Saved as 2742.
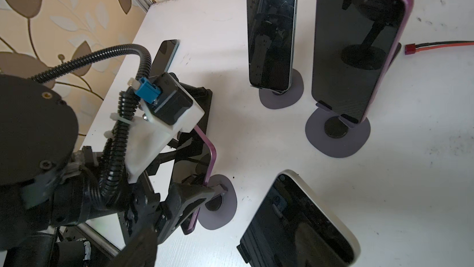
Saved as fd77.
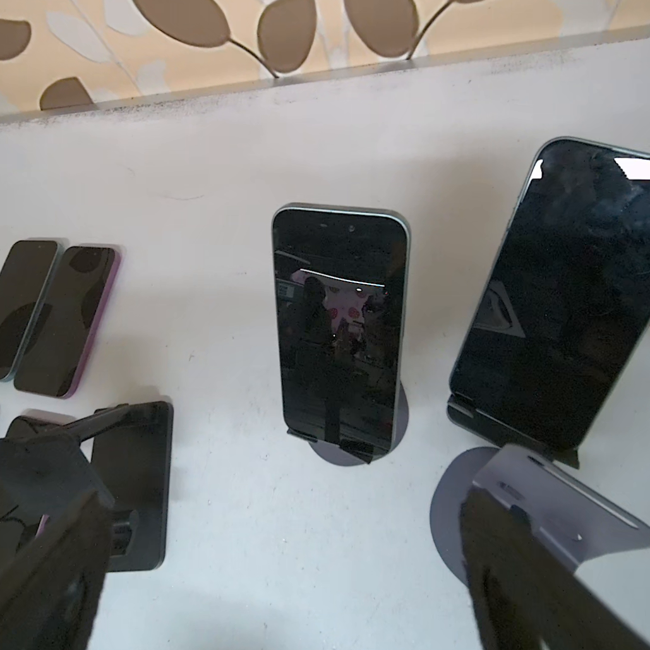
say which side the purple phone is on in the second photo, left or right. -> left
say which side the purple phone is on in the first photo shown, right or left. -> right
